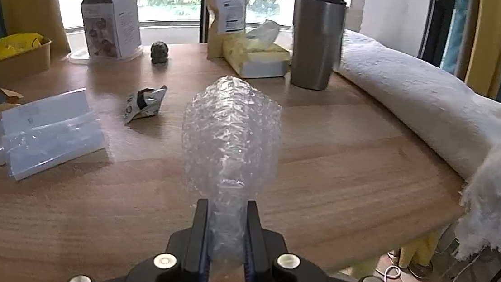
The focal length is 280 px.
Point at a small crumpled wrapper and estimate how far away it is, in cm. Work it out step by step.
Position in the image: (146, 103)
Endpoints: (141, 89), (149, 117)
Apparent span = √((149 - 141)² + (117 - 89)²) = 29 px
Physical span ≈ 3.7 cm
Depth = focal length · physical span / apparent span = 280 · 3.7 / 29 = 35.7 cm
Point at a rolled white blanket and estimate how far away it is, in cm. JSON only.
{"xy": [424, 103], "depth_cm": 30.5}
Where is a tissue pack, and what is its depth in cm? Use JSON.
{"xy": [257, 56], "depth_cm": 45.8}
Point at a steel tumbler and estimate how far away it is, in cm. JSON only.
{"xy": [316, 40], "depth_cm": 40.5}
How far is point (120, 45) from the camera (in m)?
0.53
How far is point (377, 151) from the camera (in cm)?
30.7
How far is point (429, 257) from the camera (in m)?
0.85
